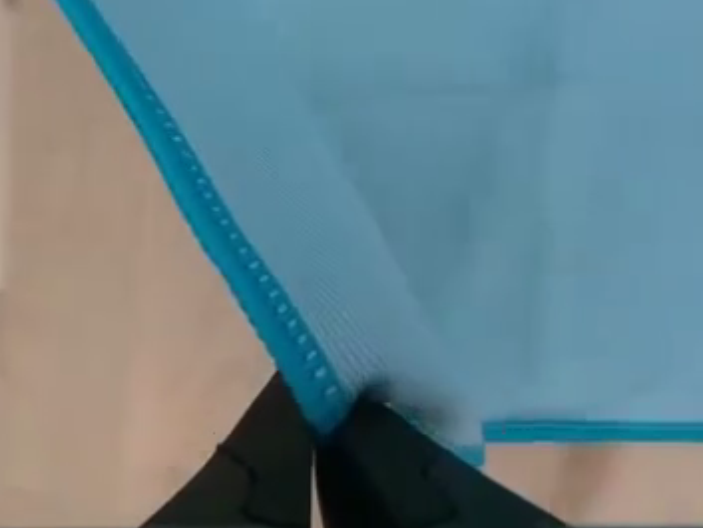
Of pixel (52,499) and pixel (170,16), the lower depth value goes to pixel (170,16).
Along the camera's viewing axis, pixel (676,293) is 191 mm out.
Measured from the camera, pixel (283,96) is 184 mm away.
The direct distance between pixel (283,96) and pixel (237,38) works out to 21 mm.
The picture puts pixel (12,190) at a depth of 194 mm.
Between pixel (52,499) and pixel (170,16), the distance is 170 mm.
